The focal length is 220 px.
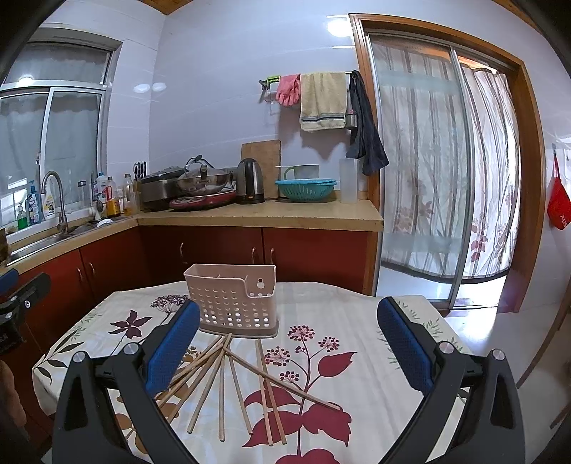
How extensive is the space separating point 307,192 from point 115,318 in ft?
2.98

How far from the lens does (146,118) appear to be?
139.1 centimetres

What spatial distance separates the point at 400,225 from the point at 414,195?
22.6 cm

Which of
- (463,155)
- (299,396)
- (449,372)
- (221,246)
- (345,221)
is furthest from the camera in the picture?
(463,155)

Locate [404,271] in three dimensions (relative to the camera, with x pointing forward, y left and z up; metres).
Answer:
(1.398, -0.838, -0.215)

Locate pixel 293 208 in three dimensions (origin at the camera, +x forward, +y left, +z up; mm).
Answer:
(898, -24, 135)

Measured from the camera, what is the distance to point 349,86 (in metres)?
0.94

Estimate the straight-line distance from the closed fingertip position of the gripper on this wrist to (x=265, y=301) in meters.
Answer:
0.30

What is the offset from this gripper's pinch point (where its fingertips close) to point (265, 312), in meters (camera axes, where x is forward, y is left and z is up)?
(0.291, 0.046, -0.107)

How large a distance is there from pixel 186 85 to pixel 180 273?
1.42 metres

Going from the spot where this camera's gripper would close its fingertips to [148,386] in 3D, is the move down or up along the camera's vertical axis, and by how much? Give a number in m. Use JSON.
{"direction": "down", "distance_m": 0.017}

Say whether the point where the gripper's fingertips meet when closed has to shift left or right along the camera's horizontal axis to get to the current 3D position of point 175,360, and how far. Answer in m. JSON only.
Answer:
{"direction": "left", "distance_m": 0.052}

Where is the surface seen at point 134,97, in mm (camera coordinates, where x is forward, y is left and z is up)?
(1195, 1286, 1203)

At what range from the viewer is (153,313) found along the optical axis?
497 millimetres

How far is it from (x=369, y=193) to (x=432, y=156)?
0.59m

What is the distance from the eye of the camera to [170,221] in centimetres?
87.8

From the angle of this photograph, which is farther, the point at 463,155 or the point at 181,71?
the point at 181,71

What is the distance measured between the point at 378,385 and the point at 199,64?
2009 mm

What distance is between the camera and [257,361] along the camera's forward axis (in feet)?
1.21

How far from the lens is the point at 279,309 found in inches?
21.40

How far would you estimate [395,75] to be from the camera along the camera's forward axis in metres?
1.05

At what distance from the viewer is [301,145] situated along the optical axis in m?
1.18

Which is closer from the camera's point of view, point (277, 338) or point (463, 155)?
point (277, 338)

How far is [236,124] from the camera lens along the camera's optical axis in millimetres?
1248

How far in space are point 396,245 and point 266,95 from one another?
1304 millimetres

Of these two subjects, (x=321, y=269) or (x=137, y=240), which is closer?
(x=321, y=269)

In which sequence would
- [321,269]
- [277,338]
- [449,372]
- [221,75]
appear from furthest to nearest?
[221,75]
[321,269]
[277,338]
[449,372]
